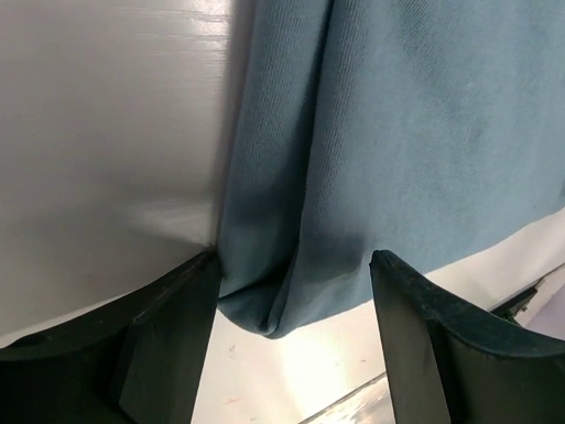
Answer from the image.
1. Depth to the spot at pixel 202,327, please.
The spot at pixel 202,327 sits about 13.2 centimeters away.
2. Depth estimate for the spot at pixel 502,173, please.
19.0 centimeters, roughly.
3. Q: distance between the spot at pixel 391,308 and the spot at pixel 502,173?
11.6 centimeters
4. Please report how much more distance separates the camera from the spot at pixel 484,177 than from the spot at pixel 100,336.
About 10.8 centimeters further away.
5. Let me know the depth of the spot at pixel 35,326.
About 12.8 centimeters.
